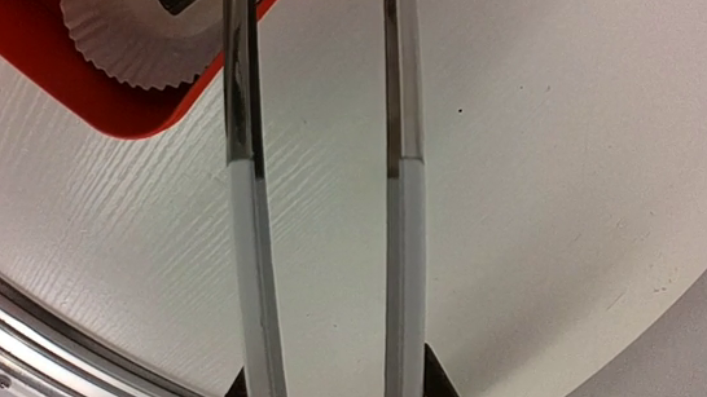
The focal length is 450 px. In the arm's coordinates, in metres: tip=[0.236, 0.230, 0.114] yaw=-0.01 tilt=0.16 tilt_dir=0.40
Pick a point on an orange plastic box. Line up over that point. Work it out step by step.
Orange plastic box: pixel (8, 5)
Where the gripper would land: (298, 156)
Error right in the image ≈ -0.107 m
Error up in the image ≈ 0.083 m
Image right, in the arm's axes = (cos(yaw), sin(yaw)) = (cos(-0.01), sin(-0.01)) = (1.000, -0.010)
Image up, in the arm's axes = (-sin(yaw), cos(yaw)) = (0.010, 1.000)
Move = error right × image right + error up × image up = -0.107 × (1.000, -0.010) + 0.083 × (0.010, 1.000) = (-0.106, 0.084) m
Target = tip + move = (0.236, 0.230) + (-0.106, 0.084) = (0.130, 0.314) m
Length of the move = √((-0.106)² + 0.084²) = 0.135 m
Lined up to begin with (within 0.02 m)? 0.135 ≥ 0.02, so no
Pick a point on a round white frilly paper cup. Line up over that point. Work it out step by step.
Round white frilly paper cup: pixel (152, 49)
Where the gripper would land: (298, 156)
Error right in the image ≈ -0.054 m
Error up in the image ≈ 0.057 m
Image right, in the arm's axes = (cos(yaw), sin(yaw)) = (cos(-0.01), sin(-0.01)) = (1.000, -0.010)
Image up, in the arm's axes = (-sin(yaw), cos(yaw)) = (0.010, 1.000)
Move = error right × image right + error up × image up = -0.054 × (1.000, -0.010) + 0.057 × (0.010, 1.000) = (-0.053, 0.058) m
Target = tip + move = (0.236, 0.230) + (-0.053, 0.058) = (0.183, 0.288) m
Length of the move = √((-0.053)² + 0.058²) = 0.079 m
Lined up to begin with (within 0.02 m)? 0.079 ≥ 0.02, so no
